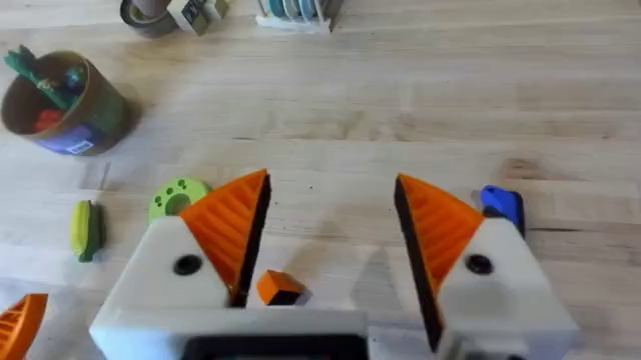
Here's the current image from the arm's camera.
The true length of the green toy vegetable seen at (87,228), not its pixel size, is 3.3 inches.
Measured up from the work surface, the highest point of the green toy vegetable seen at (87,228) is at 1.3 inches.
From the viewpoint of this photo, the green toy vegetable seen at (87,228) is 19.4 inches away.
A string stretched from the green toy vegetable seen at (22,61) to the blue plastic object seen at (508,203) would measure 25.6 inches.
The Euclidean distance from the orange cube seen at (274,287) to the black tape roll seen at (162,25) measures 19.4 inches.
